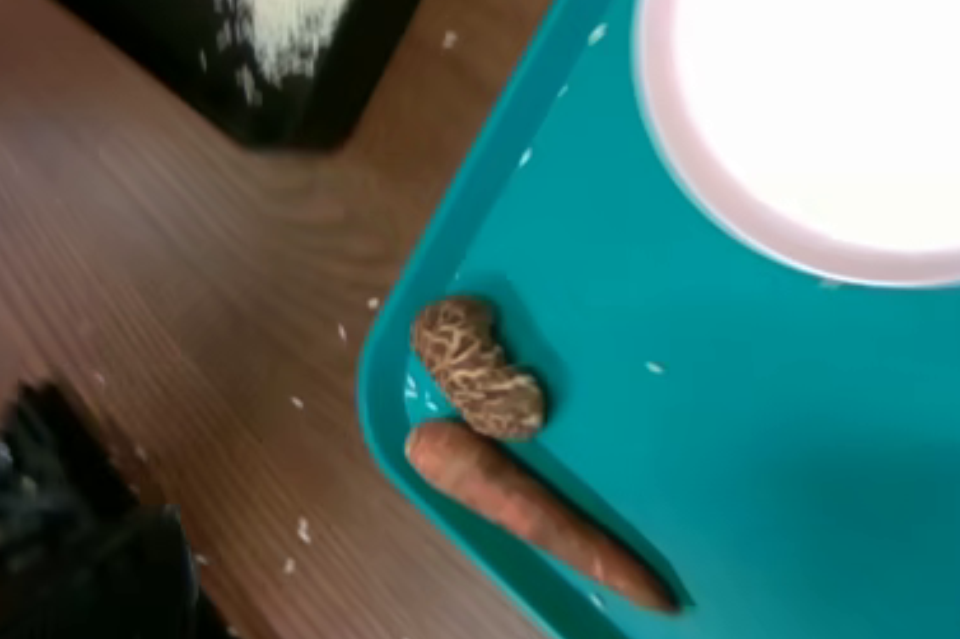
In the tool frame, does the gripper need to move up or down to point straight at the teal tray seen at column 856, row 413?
down

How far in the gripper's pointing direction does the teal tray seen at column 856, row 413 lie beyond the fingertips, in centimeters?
16.5 centimeters

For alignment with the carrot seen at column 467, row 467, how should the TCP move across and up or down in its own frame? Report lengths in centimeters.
4.6 centimeters to the left; 14.4 centimeters down

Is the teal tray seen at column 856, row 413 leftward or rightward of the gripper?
right

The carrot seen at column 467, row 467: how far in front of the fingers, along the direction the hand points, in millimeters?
189 millimeters

